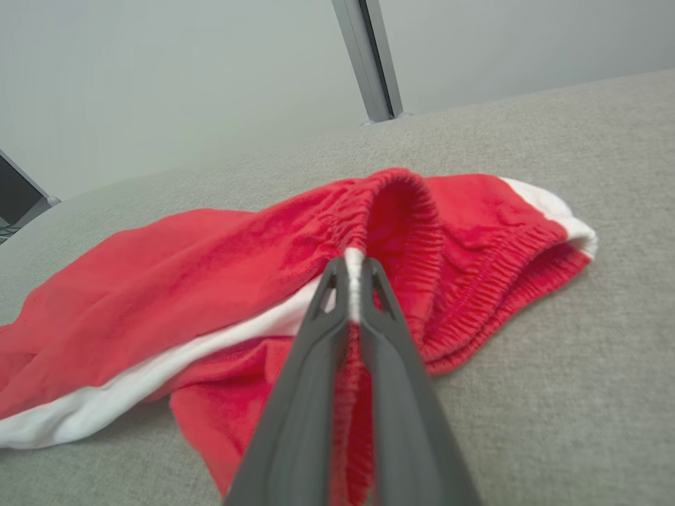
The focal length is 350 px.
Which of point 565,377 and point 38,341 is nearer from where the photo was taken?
point 565,377

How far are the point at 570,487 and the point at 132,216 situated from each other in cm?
38.6

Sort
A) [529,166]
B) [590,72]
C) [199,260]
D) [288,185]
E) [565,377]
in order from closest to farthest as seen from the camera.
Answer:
[565,377], [199,260], [529,166], [288,185], [590,72]

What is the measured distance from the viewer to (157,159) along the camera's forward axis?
0.80m

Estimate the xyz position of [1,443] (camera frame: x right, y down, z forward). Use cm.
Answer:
(-16.5, 9.3, 16.9)

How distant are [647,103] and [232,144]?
670 millimetres

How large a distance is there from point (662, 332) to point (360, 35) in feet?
1.82

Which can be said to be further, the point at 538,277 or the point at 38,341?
the point at 38,341

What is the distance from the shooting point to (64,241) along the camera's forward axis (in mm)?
369

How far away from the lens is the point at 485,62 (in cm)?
49.6

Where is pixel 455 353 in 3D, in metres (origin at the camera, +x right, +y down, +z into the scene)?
(0.044, 0.037, 0.126)

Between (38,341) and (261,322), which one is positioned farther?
(38,341)

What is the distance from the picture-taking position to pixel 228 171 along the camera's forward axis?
0.35m

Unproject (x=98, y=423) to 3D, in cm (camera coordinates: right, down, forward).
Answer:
(-10.5, 7.5, 15.4)

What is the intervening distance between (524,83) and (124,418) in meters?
0.61

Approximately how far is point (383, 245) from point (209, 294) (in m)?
0.07

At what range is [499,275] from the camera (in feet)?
0.42

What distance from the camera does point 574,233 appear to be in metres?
0.12

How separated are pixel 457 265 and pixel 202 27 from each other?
62.6cm

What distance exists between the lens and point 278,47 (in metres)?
0.56

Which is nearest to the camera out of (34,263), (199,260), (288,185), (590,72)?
(199,260)

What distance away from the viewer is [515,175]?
18.9 cm

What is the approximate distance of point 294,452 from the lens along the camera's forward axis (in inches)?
2.19
